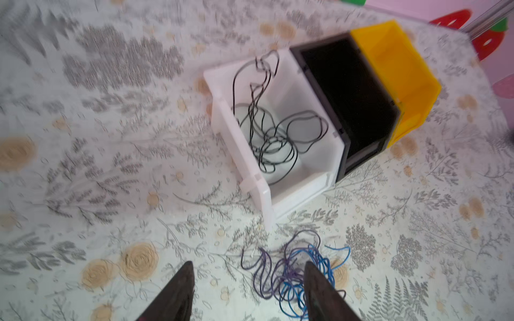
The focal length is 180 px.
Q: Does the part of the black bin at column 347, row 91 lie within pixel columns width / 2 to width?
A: yes
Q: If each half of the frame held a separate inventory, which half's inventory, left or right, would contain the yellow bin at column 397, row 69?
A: right
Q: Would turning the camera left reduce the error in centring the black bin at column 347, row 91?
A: no
